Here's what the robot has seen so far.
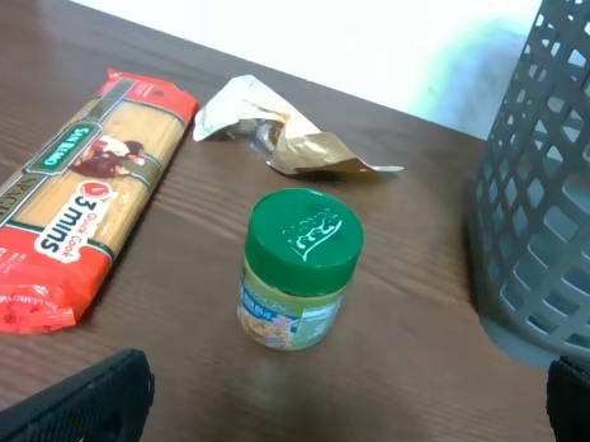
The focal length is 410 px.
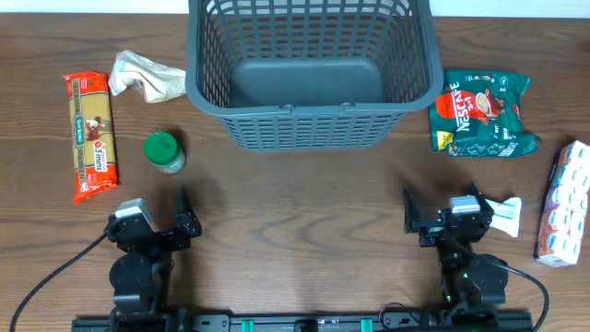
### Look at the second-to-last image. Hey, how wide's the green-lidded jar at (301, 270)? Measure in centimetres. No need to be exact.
6 centimeters

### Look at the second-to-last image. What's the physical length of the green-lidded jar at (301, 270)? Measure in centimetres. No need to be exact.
10 centimeters

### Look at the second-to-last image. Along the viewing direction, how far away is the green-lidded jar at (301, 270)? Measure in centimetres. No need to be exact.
21 centimeters

